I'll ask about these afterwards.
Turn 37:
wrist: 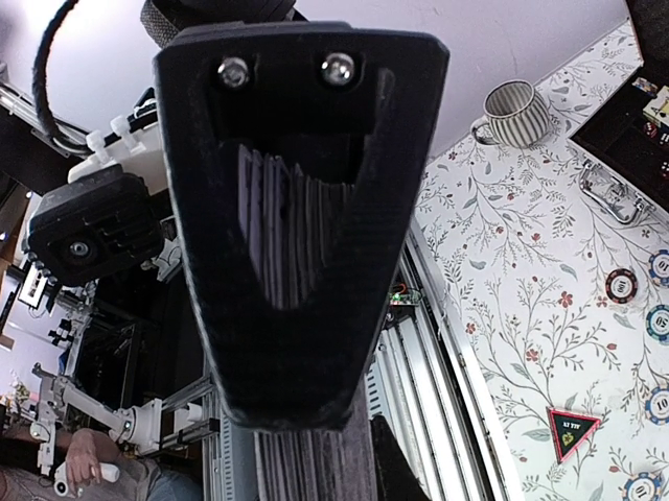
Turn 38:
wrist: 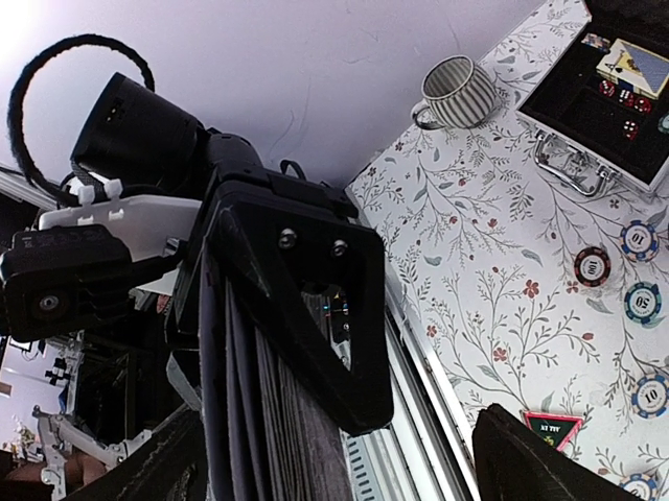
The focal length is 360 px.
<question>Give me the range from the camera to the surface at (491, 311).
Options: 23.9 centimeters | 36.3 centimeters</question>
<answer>36.3 centimeters</answer>
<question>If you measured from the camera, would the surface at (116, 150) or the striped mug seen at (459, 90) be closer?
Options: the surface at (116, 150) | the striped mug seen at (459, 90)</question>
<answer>the surface at (116, 150)</answer>
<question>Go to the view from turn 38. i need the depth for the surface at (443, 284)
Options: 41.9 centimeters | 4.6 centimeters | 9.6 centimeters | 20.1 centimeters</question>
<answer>41.9 centimeters</answer>
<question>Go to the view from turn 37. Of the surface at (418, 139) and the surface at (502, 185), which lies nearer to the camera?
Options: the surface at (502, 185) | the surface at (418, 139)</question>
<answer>the surface at (418, 139)</answer>
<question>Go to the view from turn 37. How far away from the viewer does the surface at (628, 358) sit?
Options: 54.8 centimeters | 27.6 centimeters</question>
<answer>27.6 centimeters</answer>
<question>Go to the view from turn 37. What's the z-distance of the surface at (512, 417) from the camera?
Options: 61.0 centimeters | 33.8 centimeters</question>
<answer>33.8 centimeters</answer>
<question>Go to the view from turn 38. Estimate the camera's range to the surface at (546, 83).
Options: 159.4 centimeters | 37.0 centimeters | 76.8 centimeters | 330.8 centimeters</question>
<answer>37.0 centimeters</answer>
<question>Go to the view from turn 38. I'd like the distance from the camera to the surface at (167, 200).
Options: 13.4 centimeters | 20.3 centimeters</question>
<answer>13.4 centimeters</answer>
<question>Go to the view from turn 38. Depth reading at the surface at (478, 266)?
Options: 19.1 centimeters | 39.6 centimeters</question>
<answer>39.6 centimeters</answer>
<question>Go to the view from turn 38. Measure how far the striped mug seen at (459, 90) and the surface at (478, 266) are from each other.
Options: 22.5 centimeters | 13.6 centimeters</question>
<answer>22.5 centimeters</answer>
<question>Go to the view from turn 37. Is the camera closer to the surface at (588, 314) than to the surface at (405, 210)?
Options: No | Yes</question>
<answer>No</answer>
